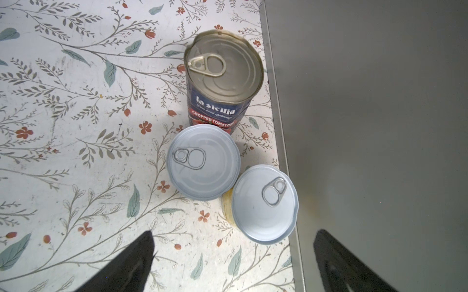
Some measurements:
Q: How much jaw opening does the small tin at 203,156 require, in centimeters? No need to be exact.
A: 7
Q: So how far away from us is the small tin at 203,156 in this picture, in centimeters? No need to be exact.
A: 17
Q: What distance is the taller can at 223,64 from the camera at, in centimeters? No need to be exact.
A: 15
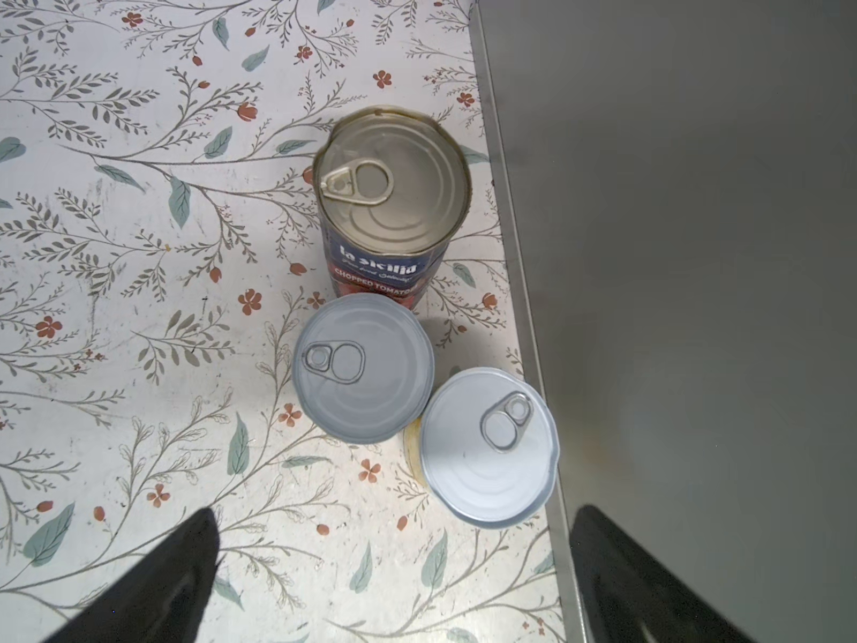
Q: So how far away from us is the taller can at 392,186 in this picture, in centimeters? No need to be exact.
A: 17
Q: What distance is the small tin at 363,351 from the camera at, in centimeters? No need to be exact.
A: 19
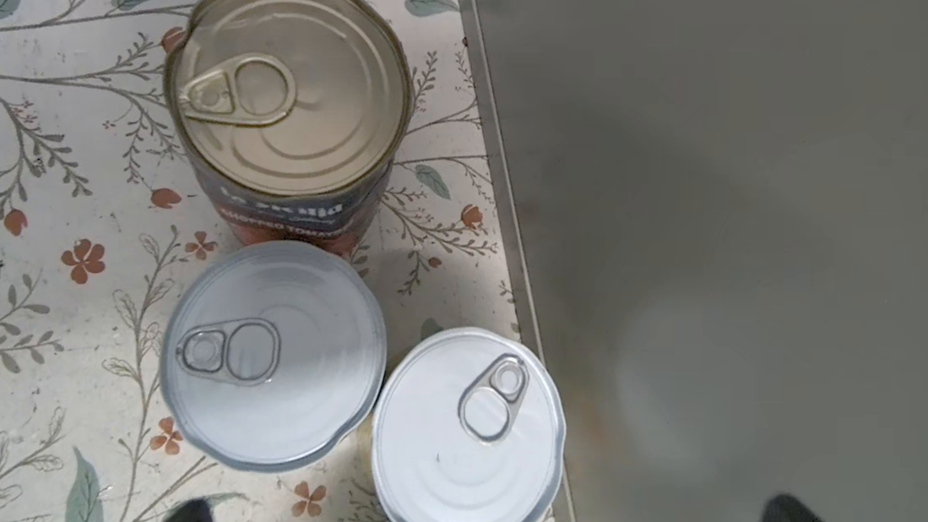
Q: So how far away from us is the silver-lidded tin at 275,334 in this picture, in centimeters? No need to be exact.
A: 20
Q: What distance is the small can at 286,73 from the camera at, in centimeters? No need to be exact.
A: 18
